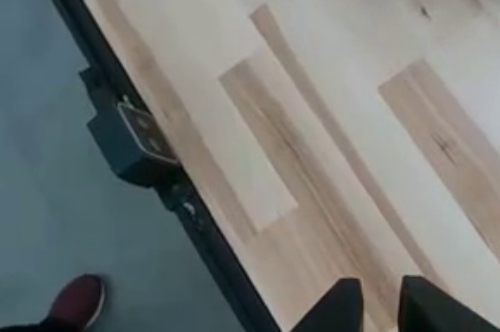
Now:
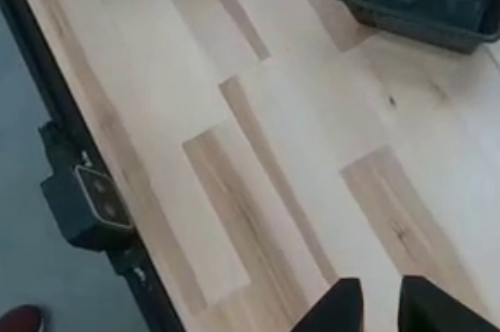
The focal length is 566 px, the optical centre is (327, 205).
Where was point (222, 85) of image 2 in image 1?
[252, 15]
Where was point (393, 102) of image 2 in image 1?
[426, 14]
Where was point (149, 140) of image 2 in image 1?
[186, 77]
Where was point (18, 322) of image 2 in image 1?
[81, 291]
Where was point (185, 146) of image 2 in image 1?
[222, 79]
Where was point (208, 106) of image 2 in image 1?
[240, 38]
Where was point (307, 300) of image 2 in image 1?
[354, 218]
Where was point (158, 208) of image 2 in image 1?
[200, 142]
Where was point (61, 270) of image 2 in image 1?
[116, 239]
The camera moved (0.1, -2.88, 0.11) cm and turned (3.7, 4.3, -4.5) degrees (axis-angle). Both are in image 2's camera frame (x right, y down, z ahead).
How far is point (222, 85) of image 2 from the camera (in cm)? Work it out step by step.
Same point in image 1: (252, 15)
Lens distortion: small
With the camera's turn undone = (252, 15) rotated by (-3.7, -4.3, 4.5) degrees = (224, 46)
Shift in y = 46 - 85 = -39 px
Pixels from centre = 46 - 205 = -159 px
Depth = (focal length * move down - pixels from centre * move ahead) / shift = (566 * (-2.88) - (-159) * 0.11) / (-39) = (-1630.08 - (-17.49)) / (-39) = -1612.59 / (-39) = 41.3 cm
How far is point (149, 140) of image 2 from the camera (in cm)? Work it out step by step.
Same point in image 1: (186, 77)
Lens distortion: small
With the camera's turn undone = (186, 77) rotated by (-3.7, -4.3, 4.5) degrees = (151, 100)
Shift in y = 100 - 140 = -40 px
Pixels from centre = 100 - 205 = -105 px
Depth = (focal length * move down - pixels from centre * move ahead) / shift = (566 * (-2.88) - (-105) * 0.11) / (-40) = (-1630.08 - (-11.55)) / (-40) = -1618.53 / (-40) = 40.5 cm
